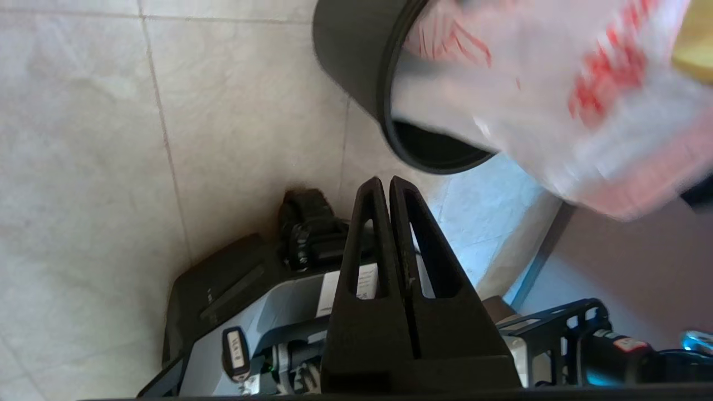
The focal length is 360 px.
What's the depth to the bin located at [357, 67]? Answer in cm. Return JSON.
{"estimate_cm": 40.9}
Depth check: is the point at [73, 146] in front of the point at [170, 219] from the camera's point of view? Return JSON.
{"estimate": true}
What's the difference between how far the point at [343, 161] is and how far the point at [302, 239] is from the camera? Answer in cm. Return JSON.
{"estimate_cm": 20.9}
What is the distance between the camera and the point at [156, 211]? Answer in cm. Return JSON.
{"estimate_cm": 58.7}
